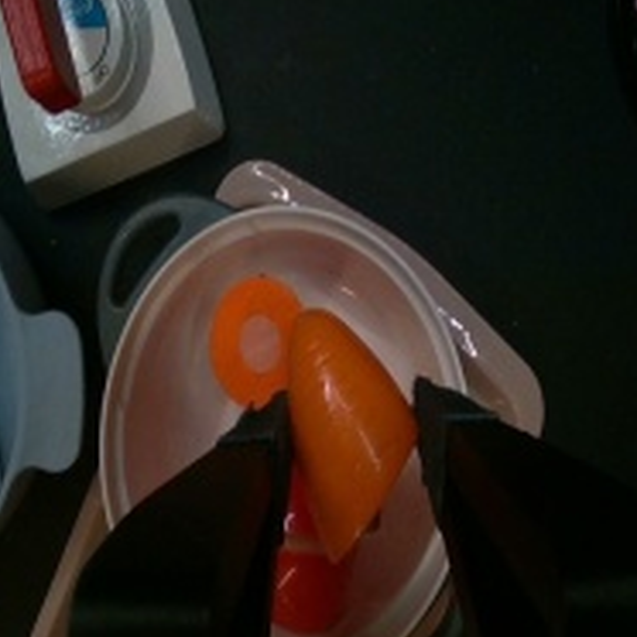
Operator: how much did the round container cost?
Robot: can't tell from the photo
Operator: From where this photo was taken, how far away is the spot at (53, 392) (centimeters)? Leave out the unit.
Robot: 18.1
Operator: Which of the spot at (70, 265) or the spot at (49, 340) is the shorter distance from the camera?
Robot: spot at (49, 340)
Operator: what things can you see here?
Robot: a round container, orange and red items, gripper fingers, a white box-like thing with a red part, a pale tray or board, and a bluish-grey container
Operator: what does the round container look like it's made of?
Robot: it looks like it's made of plastic.
